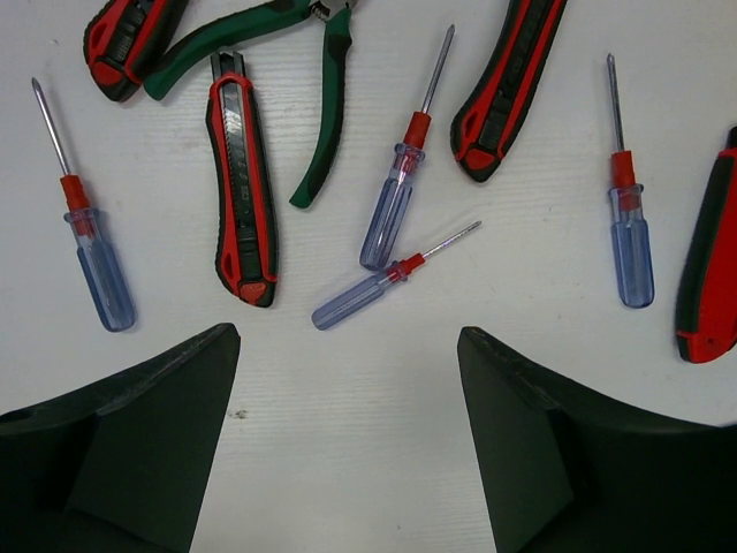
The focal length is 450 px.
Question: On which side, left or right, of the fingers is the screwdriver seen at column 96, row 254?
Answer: left

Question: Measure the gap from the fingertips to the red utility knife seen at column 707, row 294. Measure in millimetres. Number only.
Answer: 269

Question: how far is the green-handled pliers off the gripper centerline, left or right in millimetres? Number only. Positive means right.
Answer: -13

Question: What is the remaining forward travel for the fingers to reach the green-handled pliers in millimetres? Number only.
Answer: 191

